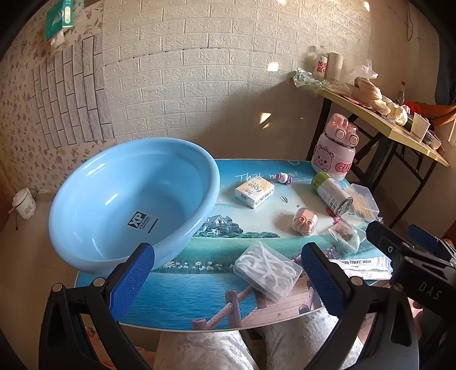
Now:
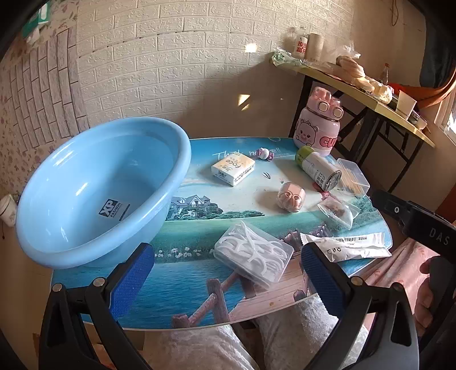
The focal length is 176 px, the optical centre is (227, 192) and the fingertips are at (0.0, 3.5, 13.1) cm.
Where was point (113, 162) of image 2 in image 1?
[142, 177]
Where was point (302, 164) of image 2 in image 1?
[317, 189]
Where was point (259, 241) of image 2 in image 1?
[274, 261]
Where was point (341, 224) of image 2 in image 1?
[348, 248]
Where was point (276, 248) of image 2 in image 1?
[287, 267]
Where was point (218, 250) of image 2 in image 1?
[237, 266]
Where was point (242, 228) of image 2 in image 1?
[259, 248]
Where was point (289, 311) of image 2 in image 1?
[293, 324]
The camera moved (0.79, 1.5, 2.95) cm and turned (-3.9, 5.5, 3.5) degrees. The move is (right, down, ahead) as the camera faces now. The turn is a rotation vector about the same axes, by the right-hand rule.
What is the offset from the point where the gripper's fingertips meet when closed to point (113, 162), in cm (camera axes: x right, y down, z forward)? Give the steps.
Match in image 1: (142, 177)
Lens distortion: too large to triangulate
Depth by eye ≈ 25.6 cm
Right of the camera ≈ -19.9 cm
Down from the camera ≈ -5.3 cm
From the fingertips = (right, down, depth) − fingertips = (-19.9, -5.3, 25.6) − (0.0, 3.5, 13.1) = (-19.9, -8.8, 12.5) cm
Between the fingers? no
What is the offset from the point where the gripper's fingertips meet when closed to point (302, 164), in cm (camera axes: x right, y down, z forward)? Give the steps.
Match in image 1: (317, 189)
Lens distortion: small
Corrected for the turn = (317, 189) rotated by (3.9, -5.5, -3.5) degrees = (296, 173)
Disparity in y = 173 − 164 = 9 px, too small to triangulate
Depth by eye ≈ 31.5 cm
Right of the camera ≈ 14.5 cm
Down from the camera ≈ -5.5 cm
From the fingertips = (right, down, depth) − fingertips = (14.5, -5.5, 31.5) − (0.0, 3.5, 13.1) = (14.5, -9.0, 18.4) cm
Between the fingers? no
